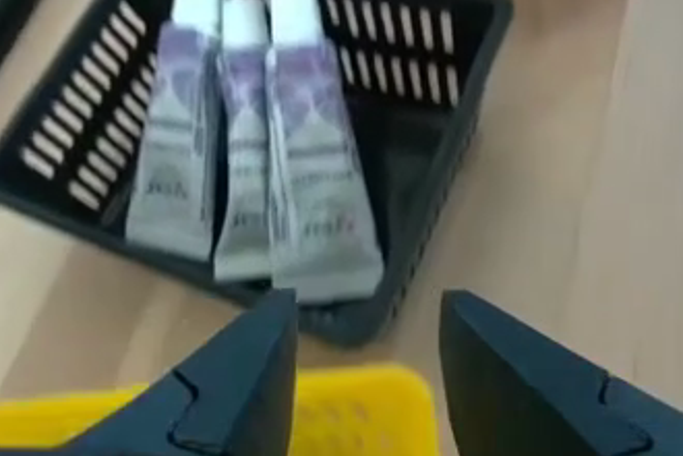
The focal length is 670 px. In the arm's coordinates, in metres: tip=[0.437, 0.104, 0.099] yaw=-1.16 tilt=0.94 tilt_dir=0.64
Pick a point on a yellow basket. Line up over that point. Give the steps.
Yellow basket: at (340, 442)
Going straight down, the gripper lands at: (413, 391)
Gap right in the image ≈ -0.024 m
Gap up in the image ≈ -0.004 m
Image right, in the arm's axes = (cos(yaw), sin(yaw)) = (cos(-1.16), sin(-1.16)) = (0.399, -0.917)
Image up, in the arm's axes = (-sin(yaw), cos(yaw)) = (0.917, 0.399)
Move = gap right · image right + gap up · image up = -0.024 · (0.399, -0.917) + (-0.004) · (0.917, 0.399) = (-0.013, 0.020) m
Goal = tip + move = (0.437, 0.104) + (-0.013, 0.020) = (0.424, 0.124) m
Length of the move = √((-0.013)² + 0.020²) = 0.024 m
Lined up already (within 0.02 m)? 0.024 ≥ 0.02, so no
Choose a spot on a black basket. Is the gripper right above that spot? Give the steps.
Black basket: at (58, 133)
Going straight down, the gripper lands at: (413, 391)
Gap right in the image ≈ -0.123 m
Gap up in the image ≈ 0.110 m
Image right, in the arm's axes = (cos(yaw), sin(yaw)) = (cos(-1.16), sin(-1.16)) = (0.399, -0.917)
Image up, in the arm's axes = (-sin(yaw), cos(yaw)) = (0.917, 0.399)
Move = gap right · image right + gap up · image up = -0.123 · (0.399, -0.917) + 0.110 · (0.917, 0.399) = (0.052, 0.157) m
Goal = tip + move = (0.437, 0.104) + (0.052, 0.157) = (0.489, 0.261) m
Length of the move = √(0.052² + 0.157²) = 0.165 m
Lined up (within 0.02 m)? 0.165 ≥ 0.02, so no
